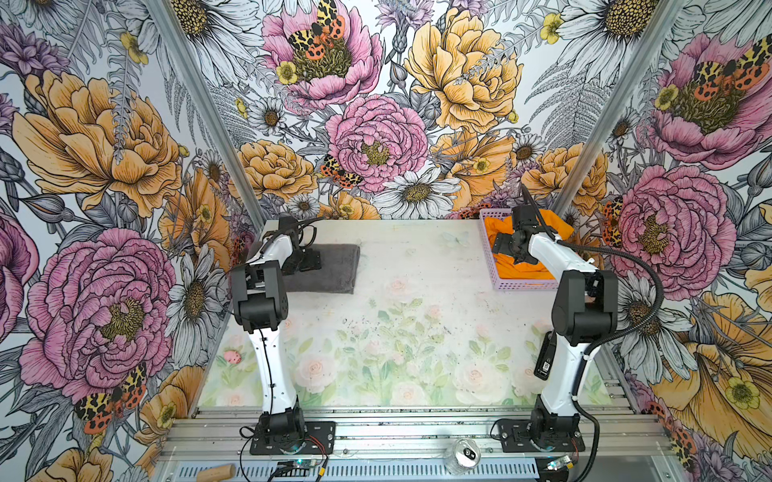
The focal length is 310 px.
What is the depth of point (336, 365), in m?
0.87
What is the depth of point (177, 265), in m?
0.79
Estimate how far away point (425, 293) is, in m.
1.04
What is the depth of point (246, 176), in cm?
109.9
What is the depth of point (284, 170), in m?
1.09
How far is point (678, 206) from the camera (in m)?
0.73
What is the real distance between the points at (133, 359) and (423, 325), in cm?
71.8
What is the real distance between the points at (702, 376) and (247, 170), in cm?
139.2
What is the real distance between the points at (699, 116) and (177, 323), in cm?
133.9
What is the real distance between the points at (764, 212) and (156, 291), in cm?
126.8
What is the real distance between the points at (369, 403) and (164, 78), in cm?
97.2
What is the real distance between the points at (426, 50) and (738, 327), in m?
0.93
